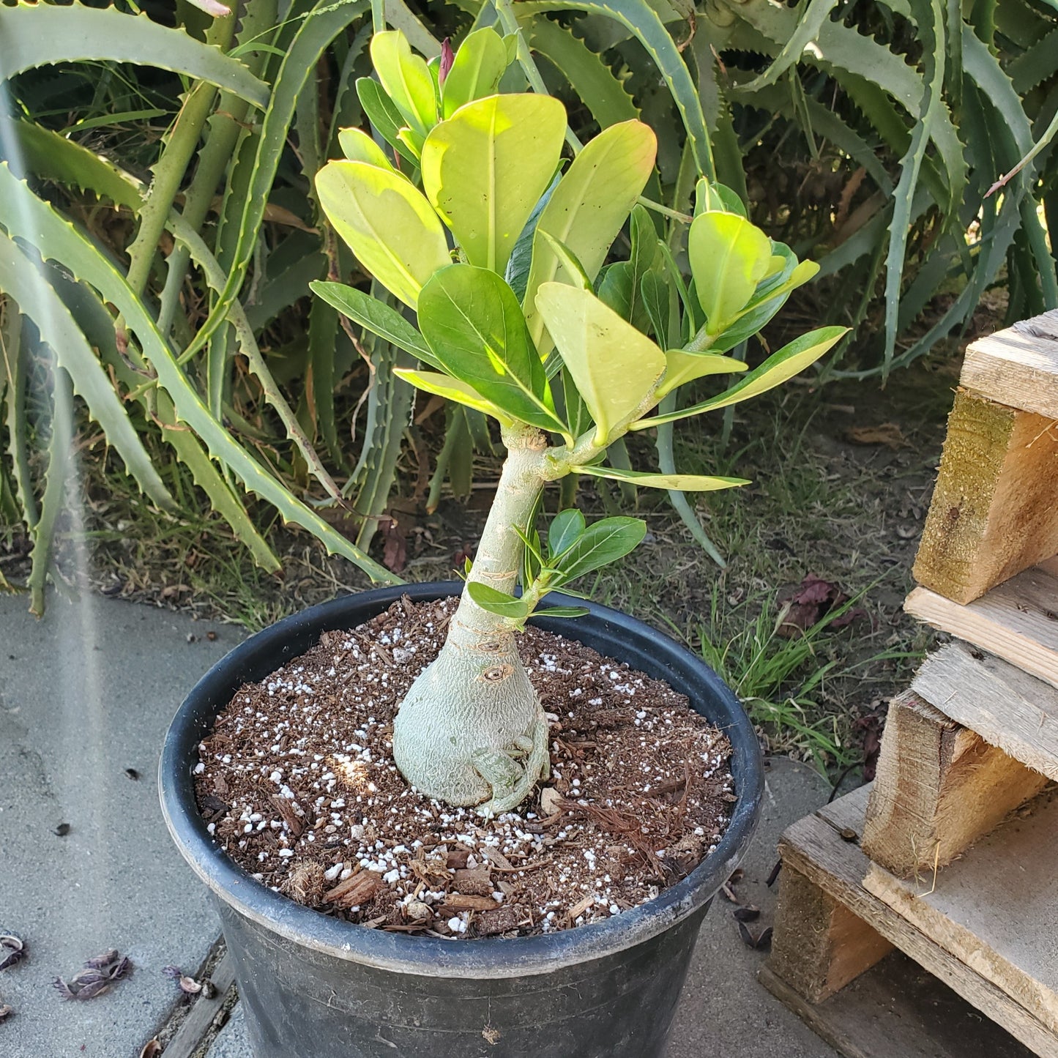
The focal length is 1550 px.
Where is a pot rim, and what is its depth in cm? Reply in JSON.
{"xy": [438, 949], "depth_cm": 67.0}
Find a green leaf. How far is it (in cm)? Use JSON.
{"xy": [589, 209], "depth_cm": 63.6}
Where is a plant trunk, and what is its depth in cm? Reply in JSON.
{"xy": [482, 671], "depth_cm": 75.6}
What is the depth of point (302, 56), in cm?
86.8
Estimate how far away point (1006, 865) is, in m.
0.837
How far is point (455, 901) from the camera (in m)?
0.715
